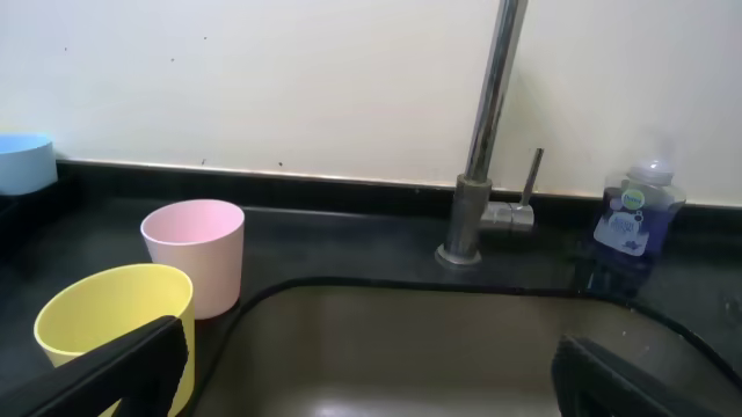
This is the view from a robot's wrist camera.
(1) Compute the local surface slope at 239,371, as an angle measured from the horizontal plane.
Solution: 84 degrees
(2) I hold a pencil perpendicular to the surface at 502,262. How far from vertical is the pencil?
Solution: 0 degrees
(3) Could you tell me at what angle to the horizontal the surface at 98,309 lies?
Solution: 78 degrees
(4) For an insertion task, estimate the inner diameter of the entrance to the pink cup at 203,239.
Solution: 6.5 cm
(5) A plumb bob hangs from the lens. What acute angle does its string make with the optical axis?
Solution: 62 degrees
